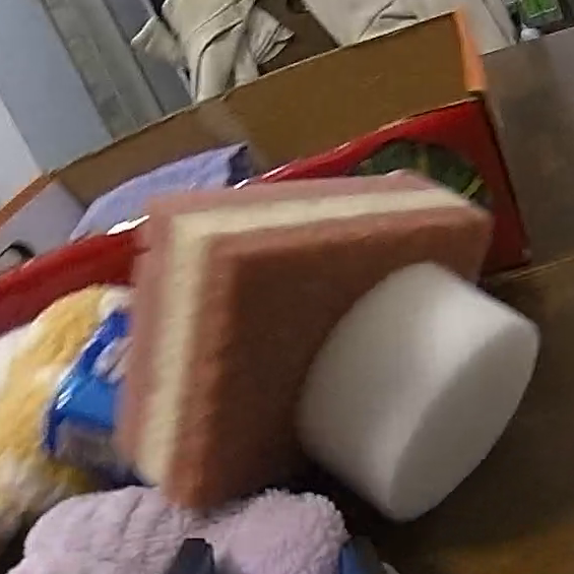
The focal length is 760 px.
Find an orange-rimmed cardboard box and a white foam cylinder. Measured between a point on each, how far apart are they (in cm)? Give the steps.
Orange-rimmed cardboard box: at (299, 130), depth ≈ 49.6 cm
White foam cylinder: at (423, 373), depth ≈ 16.5 cm
Difference in the image plane ≈ 16.9 cm
Depth difference = 49.6 - 16.5 = 33.1 cm
Total distance = √(difference in the image plane² + depth difference²) = √(16.9² + 33.1²) = 37.2 cm
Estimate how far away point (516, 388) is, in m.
0.182
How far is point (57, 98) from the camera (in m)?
3.069
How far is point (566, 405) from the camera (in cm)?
21.1
